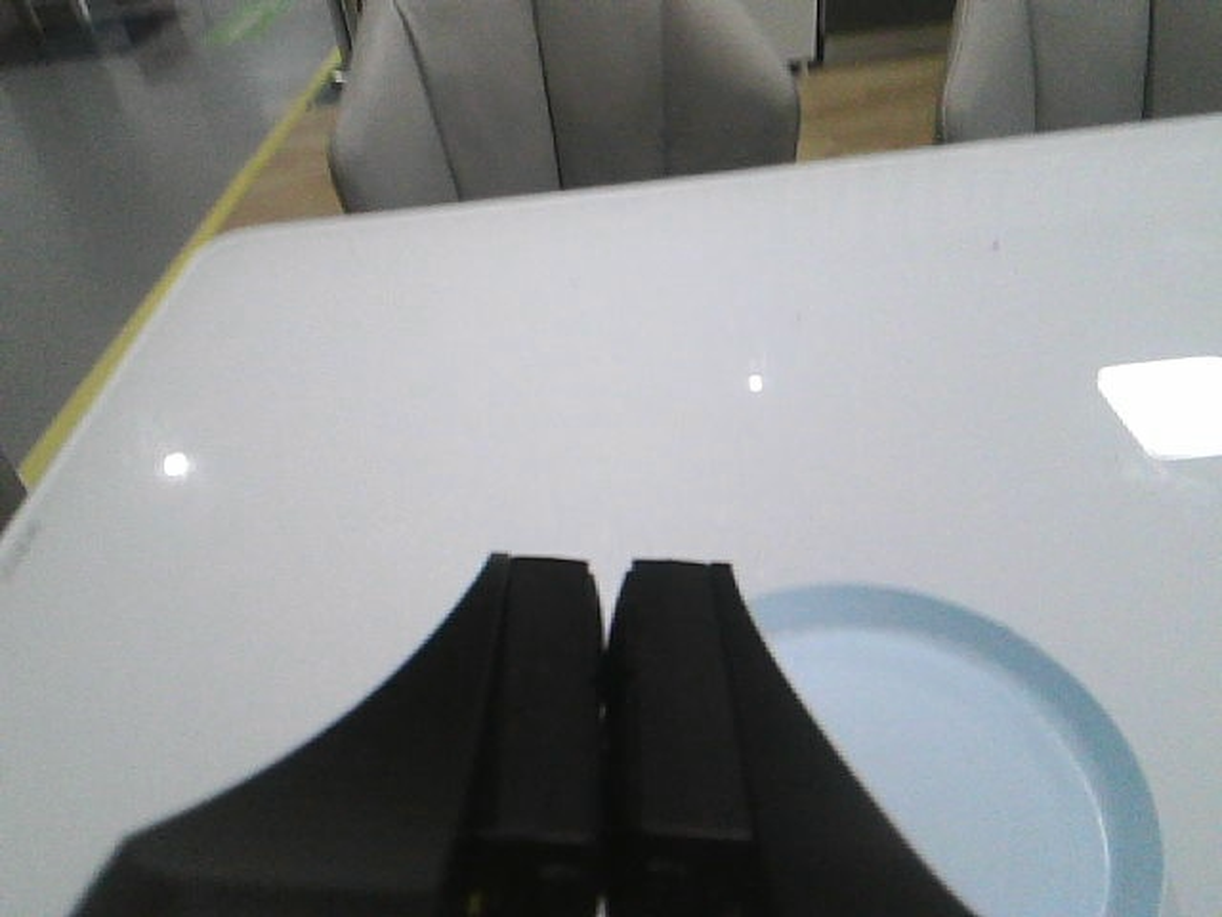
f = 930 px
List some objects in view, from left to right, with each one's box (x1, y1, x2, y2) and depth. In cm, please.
- gray chair: [330, 0, 798, 210], 98.9 cm
- light blue plate: [750, 586, 1163, 917], 34.8 cm
- gray chair: [938, 0, 1222, 141], 89.9 cm

